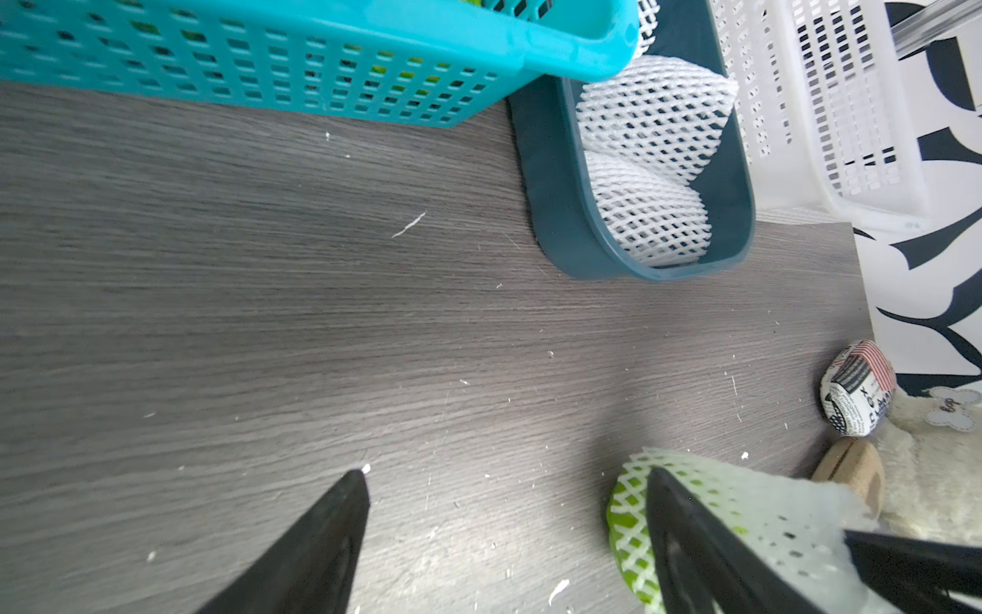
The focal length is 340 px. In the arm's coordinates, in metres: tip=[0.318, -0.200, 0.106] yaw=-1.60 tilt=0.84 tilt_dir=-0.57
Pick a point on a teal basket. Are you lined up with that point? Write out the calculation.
Teal basket: at (335, 65)
Spot straight below the gripper: (411, 440)
Gap right in the picture ≈ -0.052 m
Gap up in the picture ≈ 0.132 m
Picture right, in the arm's axes = (cos(yaw), sin(yaw)) = (cos(-1.60), sin(-1.60)) = (-0.029, -1.000)
Picture up, in the arm's axes = (-sin(yaw), cos(yaw)) = (1.000, -0.029)
Move = gap right × picture right + gap up × picture up = -0.052 × (-0.029, -1.000) + 0.132 × (1.000, -0.029) = (0.134, 0.048) m
Goal = tip + move = (0.318, -0.200) + (0.134, 0.048) = (0.452, -0.152) m
Length of the move = √(0.134² + 0.048²) = 0.142 m
Lined up (within 0.02 m)? 0.142 ≥ 0.02, so no
